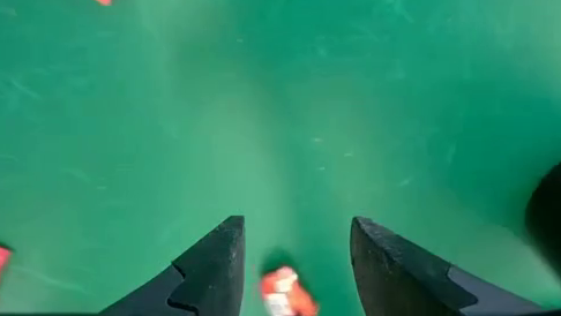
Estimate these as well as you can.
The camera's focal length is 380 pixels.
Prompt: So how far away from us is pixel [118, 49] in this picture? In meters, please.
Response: 0.211 m

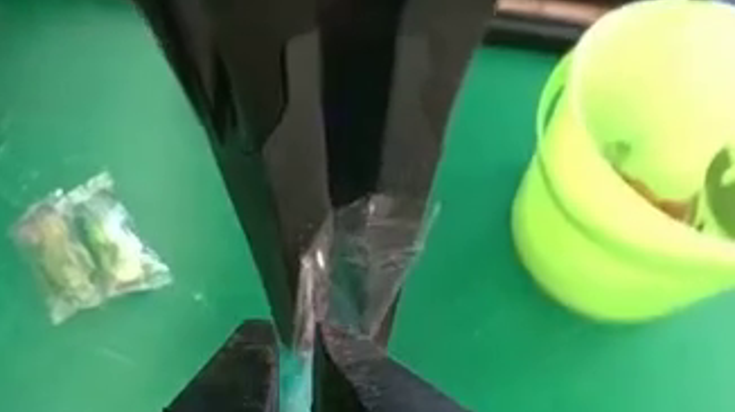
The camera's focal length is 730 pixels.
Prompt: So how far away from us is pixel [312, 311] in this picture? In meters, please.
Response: 0.115 m

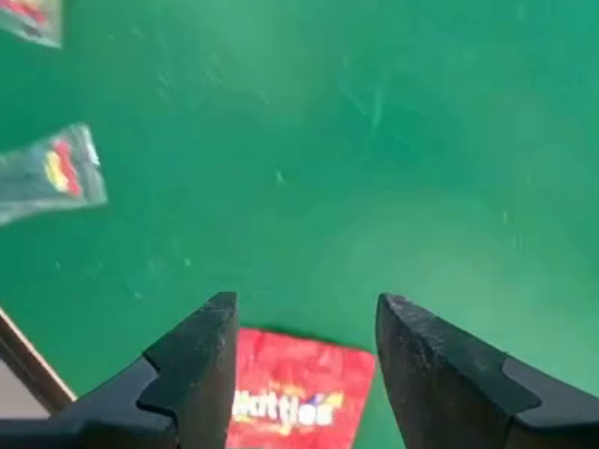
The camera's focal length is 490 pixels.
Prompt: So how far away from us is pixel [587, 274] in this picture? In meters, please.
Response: 0.219 m

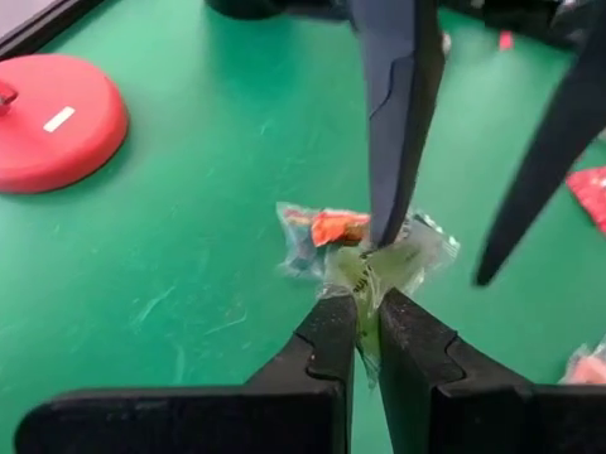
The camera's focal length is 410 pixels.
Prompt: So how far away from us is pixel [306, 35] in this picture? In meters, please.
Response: 0.482 m

